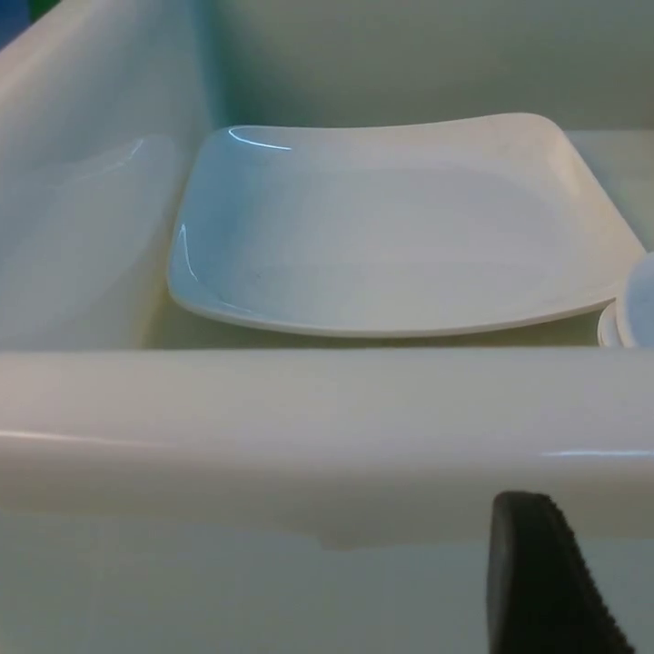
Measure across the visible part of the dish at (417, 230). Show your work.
Physical span ≈ 24.1 cm
Edges: (174, 239), (622, 218)
Span in the image = √((622 − 174)² + (239 − 218)²) = 448 px
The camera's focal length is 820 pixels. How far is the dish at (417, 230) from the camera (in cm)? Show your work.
Depth = focal length × physical span ÷ span in the image = 820 × 24.1 ÷ 448 = 44.1 cm
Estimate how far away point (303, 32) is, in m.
0.549
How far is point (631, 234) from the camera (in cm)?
43.0
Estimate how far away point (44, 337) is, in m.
0.284
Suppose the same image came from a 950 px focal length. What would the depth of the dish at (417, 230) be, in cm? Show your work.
Depth = focal length × physical span ÷ span in the image = 950 × 24.1 ÷ 448 = 51.1 cm
